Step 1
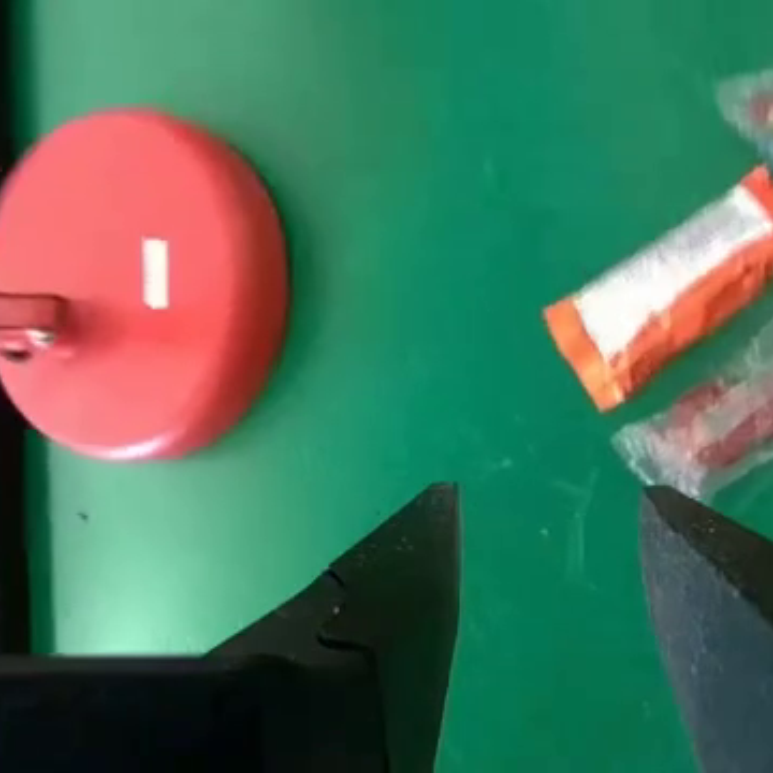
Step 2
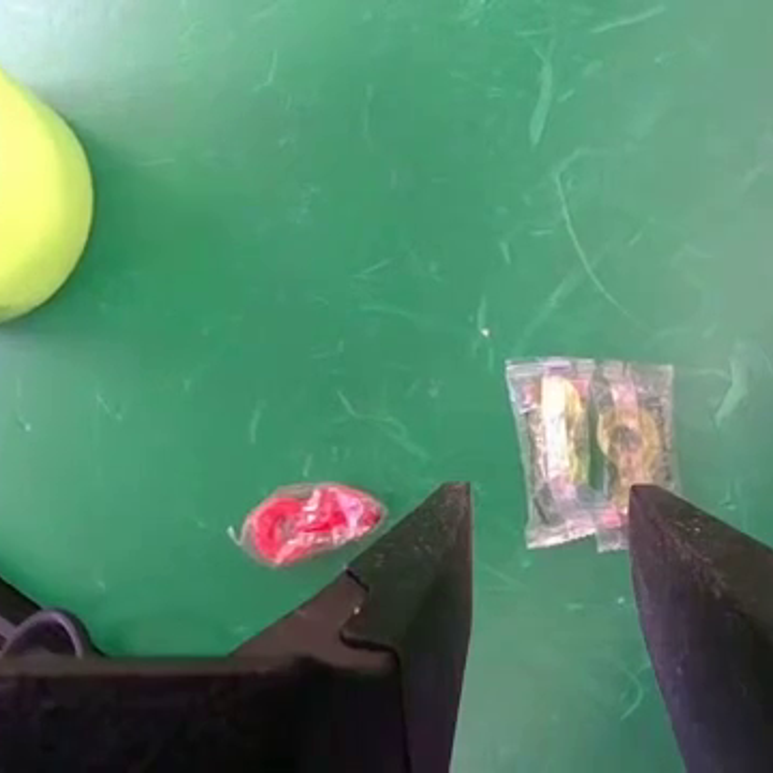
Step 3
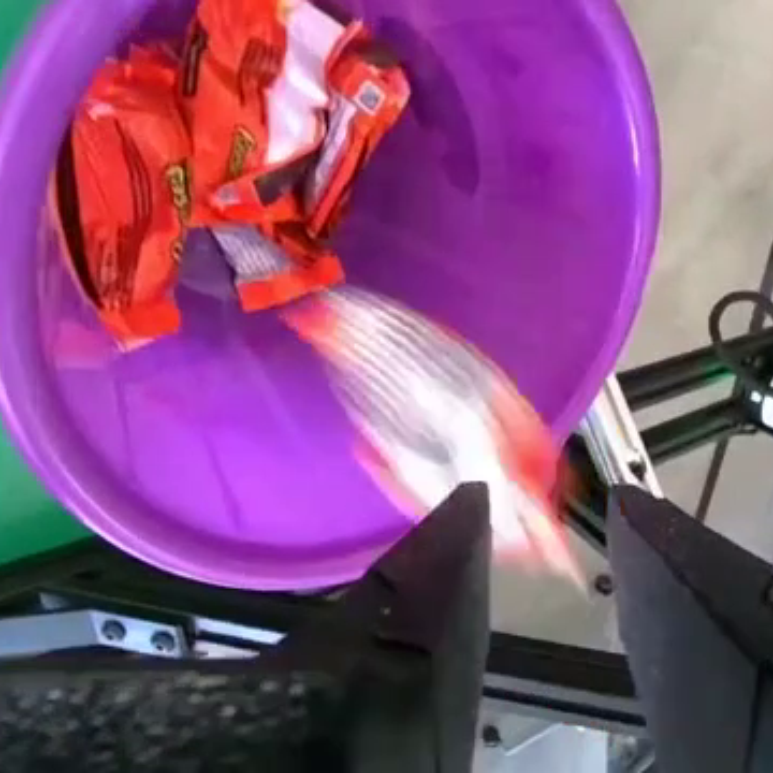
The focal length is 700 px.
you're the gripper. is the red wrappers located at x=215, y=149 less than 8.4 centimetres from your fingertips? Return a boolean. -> False
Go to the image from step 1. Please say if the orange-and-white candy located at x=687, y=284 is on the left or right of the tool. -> Right
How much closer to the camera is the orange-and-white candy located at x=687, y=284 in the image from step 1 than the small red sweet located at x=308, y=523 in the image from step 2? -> 7.2 centimetres
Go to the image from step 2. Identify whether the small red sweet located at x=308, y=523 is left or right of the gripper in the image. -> Left
